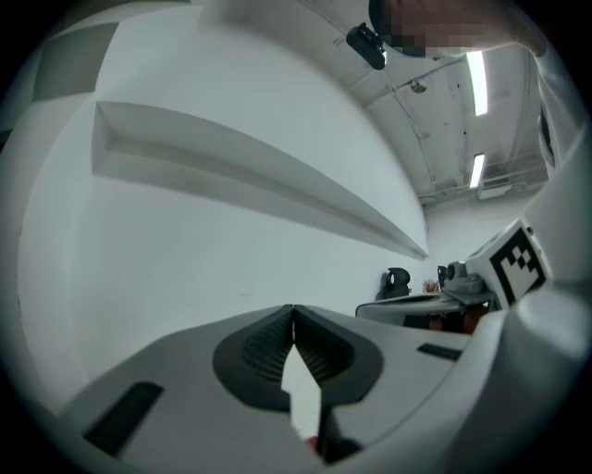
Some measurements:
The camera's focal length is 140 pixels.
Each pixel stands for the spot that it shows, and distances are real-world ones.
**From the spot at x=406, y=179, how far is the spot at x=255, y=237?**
2699 mm.

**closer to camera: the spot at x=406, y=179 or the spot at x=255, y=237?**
The spot at x=255, y=237.

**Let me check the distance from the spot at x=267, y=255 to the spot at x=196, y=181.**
338 mm.

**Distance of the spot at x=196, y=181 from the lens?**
368 mm.

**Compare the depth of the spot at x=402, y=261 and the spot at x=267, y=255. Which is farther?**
The spot at x=402, y=261.

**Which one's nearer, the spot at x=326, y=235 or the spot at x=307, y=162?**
The spot at x=307, y=162.

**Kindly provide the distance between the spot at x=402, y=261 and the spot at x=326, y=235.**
1474 mm.

